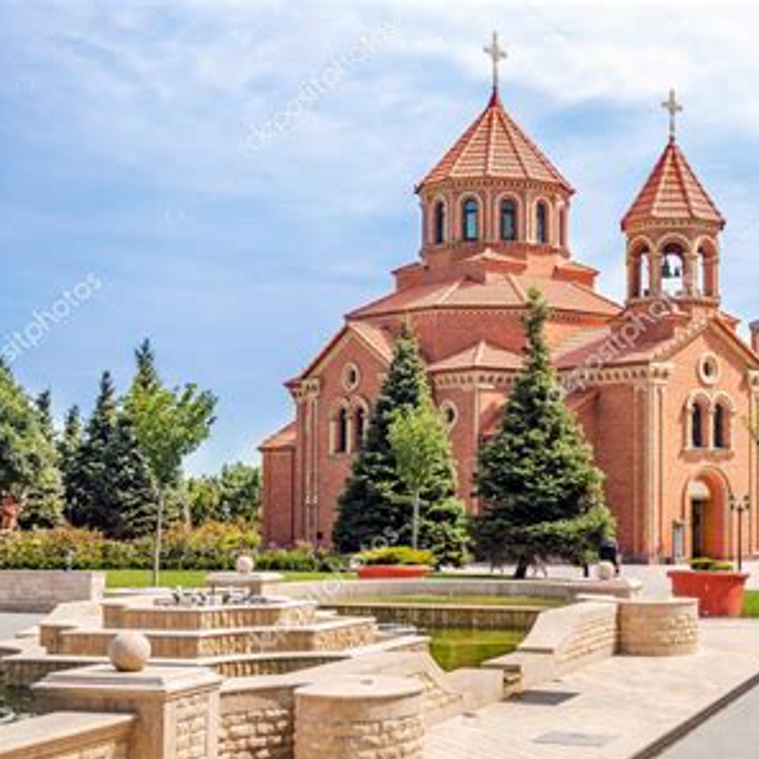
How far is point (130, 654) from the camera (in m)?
8.91
